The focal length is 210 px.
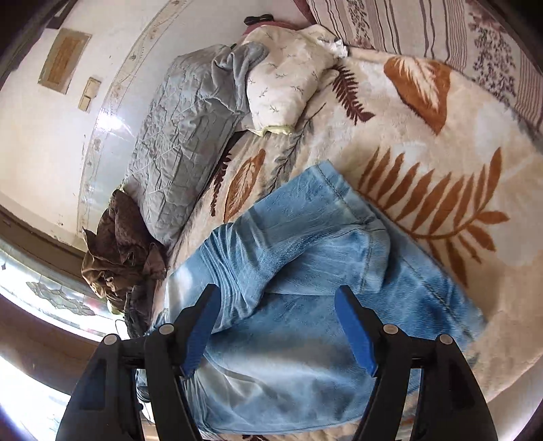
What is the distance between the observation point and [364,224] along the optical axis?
14.3 centimetres

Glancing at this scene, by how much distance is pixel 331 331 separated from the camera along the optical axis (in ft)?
0.490

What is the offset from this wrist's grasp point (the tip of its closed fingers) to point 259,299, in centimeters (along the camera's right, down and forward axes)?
(-1.6, 2.5, 5.7)

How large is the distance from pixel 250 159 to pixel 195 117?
0.571 feet

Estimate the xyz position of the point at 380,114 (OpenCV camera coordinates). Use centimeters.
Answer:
(12.5, -13.9, 19.3)

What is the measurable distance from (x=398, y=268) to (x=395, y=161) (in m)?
0.104

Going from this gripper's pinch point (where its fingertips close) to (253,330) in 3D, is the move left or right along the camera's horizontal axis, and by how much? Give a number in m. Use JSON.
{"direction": "left", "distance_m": 0.023}

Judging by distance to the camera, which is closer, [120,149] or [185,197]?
[185,197]

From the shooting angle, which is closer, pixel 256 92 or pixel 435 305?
pixel 435 305

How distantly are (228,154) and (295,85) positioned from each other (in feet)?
0.907

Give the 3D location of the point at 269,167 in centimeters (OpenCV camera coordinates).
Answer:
(-0.9, -11.3, 35.2)

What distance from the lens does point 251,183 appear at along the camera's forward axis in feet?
1.257

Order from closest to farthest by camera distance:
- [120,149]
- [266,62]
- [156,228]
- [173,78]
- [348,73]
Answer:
[348,73] → [266,62] → [173,78] → [156,228] → [120,149]

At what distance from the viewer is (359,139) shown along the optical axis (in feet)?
0.697

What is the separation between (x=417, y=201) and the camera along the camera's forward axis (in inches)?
5.53

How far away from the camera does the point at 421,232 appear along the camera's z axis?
13.2 centimetres

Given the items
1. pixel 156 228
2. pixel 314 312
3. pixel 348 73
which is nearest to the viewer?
pixel 314 312

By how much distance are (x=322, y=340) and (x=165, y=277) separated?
59.3 cm

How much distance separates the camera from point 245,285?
0.187m

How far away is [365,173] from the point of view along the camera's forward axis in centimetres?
19.3

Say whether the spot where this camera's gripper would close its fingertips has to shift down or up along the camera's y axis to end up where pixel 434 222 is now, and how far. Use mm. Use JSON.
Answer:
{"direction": "up", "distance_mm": 44}

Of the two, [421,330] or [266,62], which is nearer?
[421,330]

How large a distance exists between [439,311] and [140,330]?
79.7 cm

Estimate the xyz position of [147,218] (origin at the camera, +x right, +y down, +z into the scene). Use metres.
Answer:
(-0.415, -0.045, 0.584)

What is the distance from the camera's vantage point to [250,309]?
0.196 meters

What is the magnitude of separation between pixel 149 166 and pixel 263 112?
404 mm

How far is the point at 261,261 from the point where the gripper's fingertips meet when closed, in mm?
50
